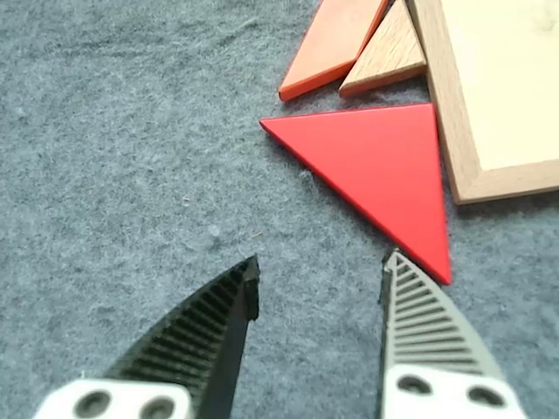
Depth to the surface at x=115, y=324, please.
16.8 centimeters
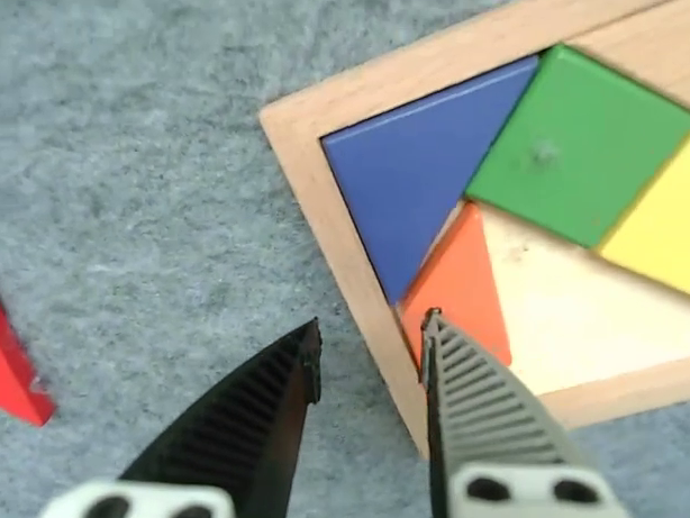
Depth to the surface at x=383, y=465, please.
17.5 centimeters
